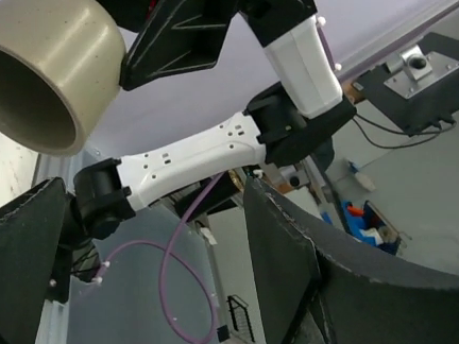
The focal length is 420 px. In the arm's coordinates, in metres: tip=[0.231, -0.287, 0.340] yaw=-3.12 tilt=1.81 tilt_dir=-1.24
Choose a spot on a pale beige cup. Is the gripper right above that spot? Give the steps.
Pale beige cup: at (35, 64)
Going straight down, the gripper lands: below the picture
Error right in the picture: about -0.061 m
Error up in the picture: about 0.012 m
Picture right, in the arm's axes = (cos(yaw), sin(yaw)) = (cos(-3.12), sin(-3.12)) = (-1.000, -0.022)
Picture up, in the arm's axes = (-sin(yaw), cos(yaw)) = (0.022, -1.000)
Move = error right * picture right + error up * picture up = -0.061 * (-1.000, -0.022) + 0.012 * (0.022, -1.000) = (0.061, -0.011) m
Target = tip + move = (0.231, -0.287) + (0.061, -0.011) = (0.292, -0.298) m
Length of the move = sqrt(0.061^2 + (-0.011)^2) = 0.062 m
Lined up (within 0.02 m)? 0.062 >= 0.02, so no
